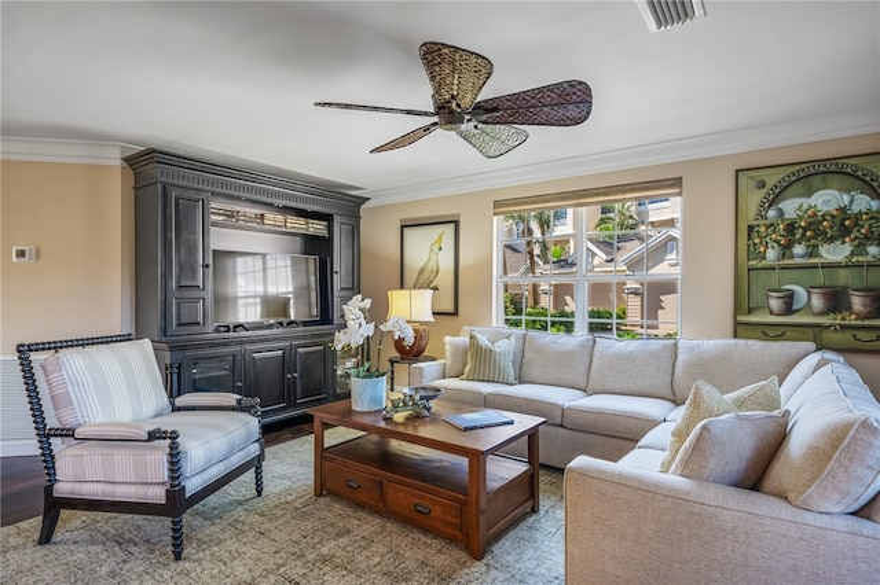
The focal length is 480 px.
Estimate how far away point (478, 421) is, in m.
2.62
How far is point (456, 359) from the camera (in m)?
4.20
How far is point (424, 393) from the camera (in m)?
2.98
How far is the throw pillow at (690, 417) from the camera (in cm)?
178.7
